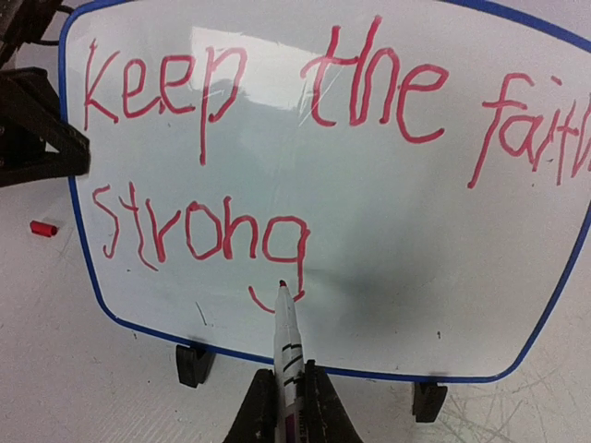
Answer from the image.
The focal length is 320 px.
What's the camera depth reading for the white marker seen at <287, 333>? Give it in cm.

10.8 centimetres, roughly.

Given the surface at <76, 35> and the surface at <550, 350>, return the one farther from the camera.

Farther: the surface at <550, 350>

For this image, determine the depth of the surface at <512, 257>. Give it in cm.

Looks like 13.0 centimetres.

